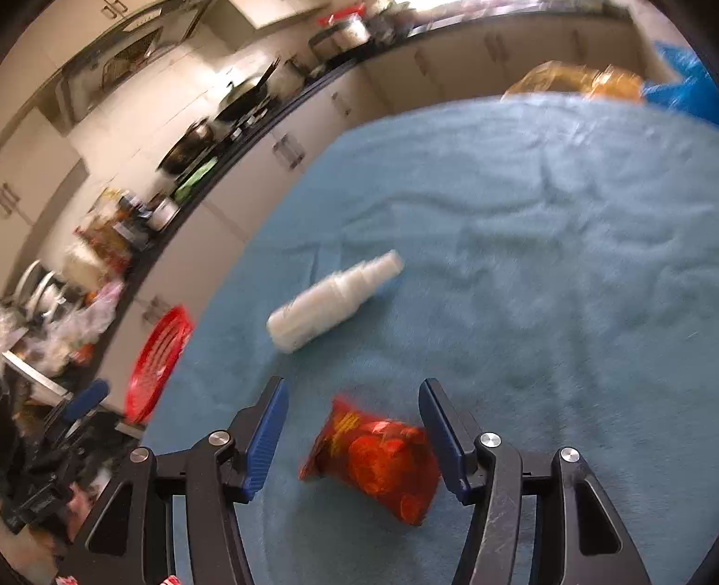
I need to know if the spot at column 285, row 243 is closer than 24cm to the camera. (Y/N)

N

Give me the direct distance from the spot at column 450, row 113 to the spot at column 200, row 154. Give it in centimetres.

About 107.5cm apart.

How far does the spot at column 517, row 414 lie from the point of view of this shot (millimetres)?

Maybe 111mm.

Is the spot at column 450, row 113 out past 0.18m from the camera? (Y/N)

Y

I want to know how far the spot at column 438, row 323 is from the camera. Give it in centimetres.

16.3cm.

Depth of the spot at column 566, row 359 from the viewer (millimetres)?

Approximately 111mm.

